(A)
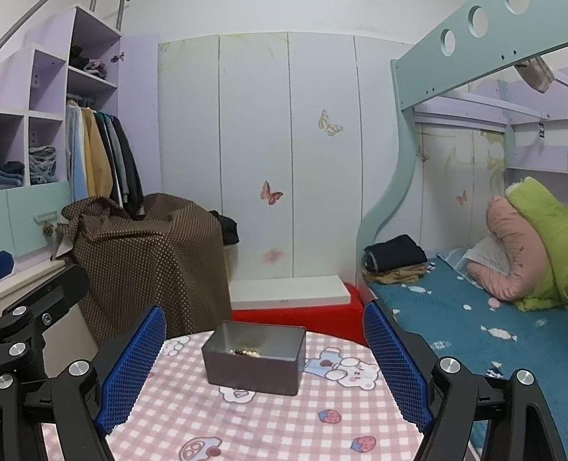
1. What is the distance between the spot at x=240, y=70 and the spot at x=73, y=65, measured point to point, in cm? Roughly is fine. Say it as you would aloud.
Ninety-five centimetres
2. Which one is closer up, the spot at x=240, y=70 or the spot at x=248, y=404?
The spot at x=248, y=404
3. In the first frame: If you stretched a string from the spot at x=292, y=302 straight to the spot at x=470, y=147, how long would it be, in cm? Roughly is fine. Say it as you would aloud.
One hundred fifty-one centimetres
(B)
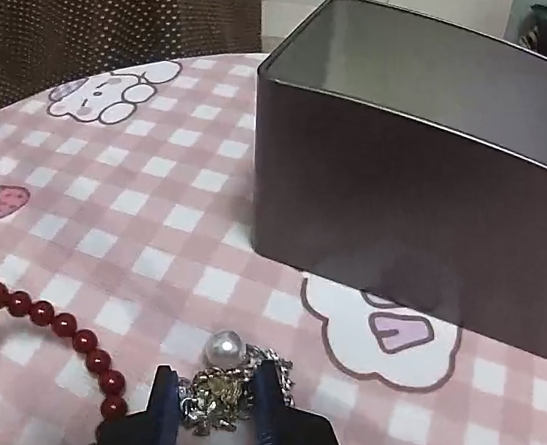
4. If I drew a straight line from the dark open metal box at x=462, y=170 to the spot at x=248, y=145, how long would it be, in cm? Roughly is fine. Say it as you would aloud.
Twelve centimetres
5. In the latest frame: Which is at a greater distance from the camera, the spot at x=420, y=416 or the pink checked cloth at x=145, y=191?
The pink checked cloth at x=145, y=191
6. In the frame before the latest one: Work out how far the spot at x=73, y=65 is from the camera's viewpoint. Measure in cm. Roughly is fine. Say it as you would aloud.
One hundred three centimetres
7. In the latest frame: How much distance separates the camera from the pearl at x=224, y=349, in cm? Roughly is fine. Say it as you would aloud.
Thirteen centimetres
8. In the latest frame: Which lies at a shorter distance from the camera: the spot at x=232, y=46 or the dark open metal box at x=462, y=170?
The dark open metal box at x=462, y=170
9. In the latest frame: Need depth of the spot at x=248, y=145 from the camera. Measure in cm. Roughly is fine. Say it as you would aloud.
Twenty-one centimetres
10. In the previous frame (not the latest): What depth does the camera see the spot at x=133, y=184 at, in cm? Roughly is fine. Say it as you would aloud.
One hundred forty centimetres
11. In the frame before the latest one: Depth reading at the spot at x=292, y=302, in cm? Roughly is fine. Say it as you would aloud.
One hundred forty-four centimetres
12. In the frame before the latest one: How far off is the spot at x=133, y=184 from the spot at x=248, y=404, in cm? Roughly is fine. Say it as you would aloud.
One hundred thirty-seven centimetres
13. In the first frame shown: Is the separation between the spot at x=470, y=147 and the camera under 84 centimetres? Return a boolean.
False
